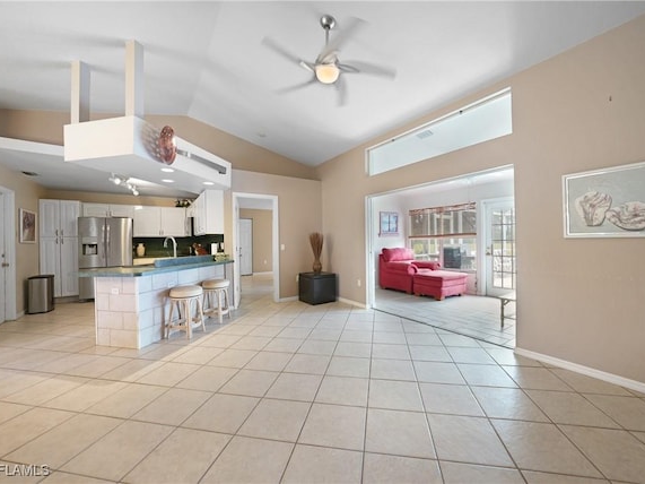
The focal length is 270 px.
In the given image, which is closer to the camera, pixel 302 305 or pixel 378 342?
pixel 378 342

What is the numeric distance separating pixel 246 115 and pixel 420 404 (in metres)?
4.62

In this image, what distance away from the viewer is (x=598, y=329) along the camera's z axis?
224 centimetres

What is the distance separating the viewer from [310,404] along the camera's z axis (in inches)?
79.7

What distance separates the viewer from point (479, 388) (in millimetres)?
2162

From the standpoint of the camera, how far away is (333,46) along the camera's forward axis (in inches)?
106

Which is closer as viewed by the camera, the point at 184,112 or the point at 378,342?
the point at 378,342

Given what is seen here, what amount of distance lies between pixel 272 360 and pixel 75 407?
1502 millimetres

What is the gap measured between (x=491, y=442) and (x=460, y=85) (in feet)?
10.8

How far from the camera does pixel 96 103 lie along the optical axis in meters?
4.23

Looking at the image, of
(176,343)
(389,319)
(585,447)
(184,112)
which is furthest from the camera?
(184,112)

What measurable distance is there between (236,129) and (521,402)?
555 centimetres

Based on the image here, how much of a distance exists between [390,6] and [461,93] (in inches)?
54.5

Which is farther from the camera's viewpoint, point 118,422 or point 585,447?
point 118,422

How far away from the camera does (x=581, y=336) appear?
2.34m

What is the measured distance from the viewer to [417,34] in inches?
96.5

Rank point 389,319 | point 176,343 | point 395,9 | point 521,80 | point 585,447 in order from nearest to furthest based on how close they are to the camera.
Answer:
point 585,447
point 395,9
point 521,80
point 176,343
point 389,319

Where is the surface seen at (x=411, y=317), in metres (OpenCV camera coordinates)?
(1.41, 1.18, 4.22)

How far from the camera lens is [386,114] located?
3797 mm

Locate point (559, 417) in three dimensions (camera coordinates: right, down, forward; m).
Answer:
(1.60, 1.18, 1.77)

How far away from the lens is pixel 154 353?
3.07 m

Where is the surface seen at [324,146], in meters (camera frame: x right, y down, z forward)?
(0.05, -1.79, 5.11)

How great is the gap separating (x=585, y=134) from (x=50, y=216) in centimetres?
826
